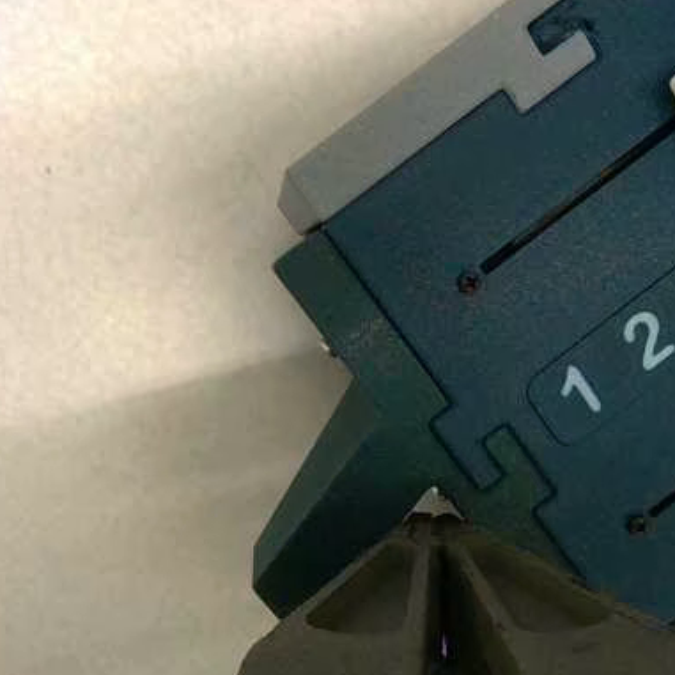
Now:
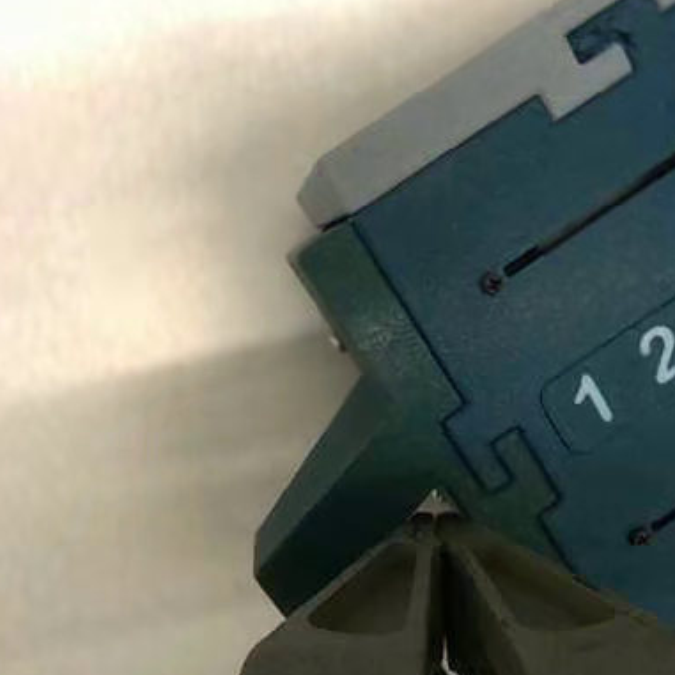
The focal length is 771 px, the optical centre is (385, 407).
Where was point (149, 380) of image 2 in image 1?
[13, 157]
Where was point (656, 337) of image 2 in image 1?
moved
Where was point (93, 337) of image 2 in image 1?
out of view
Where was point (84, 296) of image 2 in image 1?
out of view
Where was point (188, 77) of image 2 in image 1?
out of view
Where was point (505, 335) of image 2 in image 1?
moved
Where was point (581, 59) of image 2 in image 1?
moved
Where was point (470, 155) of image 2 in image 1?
moved
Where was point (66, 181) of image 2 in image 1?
out of view
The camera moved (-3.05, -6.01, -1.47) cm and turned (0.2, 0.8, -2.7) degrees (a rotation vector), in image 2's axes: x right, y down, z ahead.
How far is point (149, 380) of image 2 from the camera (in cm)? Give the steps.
Match in image 1: (13, 157)
Lens distortion: small
Corrected for the turn = (13, 157) rotated by (-0.2, -0.8, 2.7) degrees = (12, 141)
Disparity in y = 141 - 380 = -239 px
Pixels from centre = 141 - 407 = -266 px
Depth = (focal length * move down - pixels from centre * move ahead) / disparity = (771 * (-6.01) - (-266) * (-1.47)) / (-239) = (-4633.71 - 391.02) / (-239) = -5024.73 / (-239) = 21.0 cm
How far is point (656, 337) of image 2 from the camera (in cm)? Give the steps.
Match in image 1: it moved, so can't triangulate
Depth ≈ 13.5 cm
